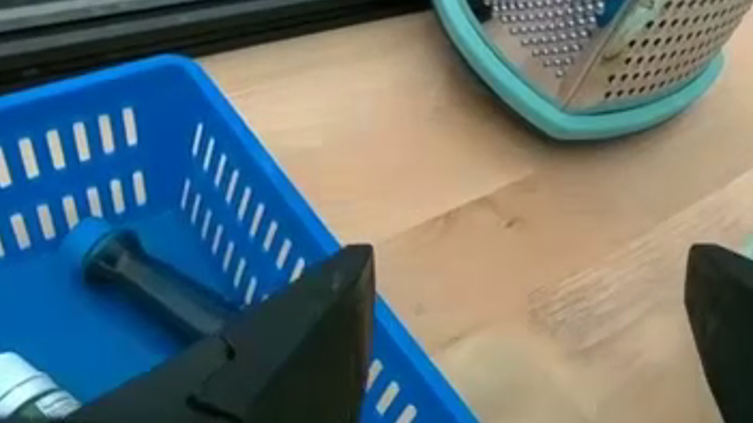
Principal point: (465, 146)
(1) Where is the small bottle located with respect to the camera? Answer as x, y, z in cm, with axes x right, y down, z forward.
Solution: (-11.3, 5.9, 17.1)
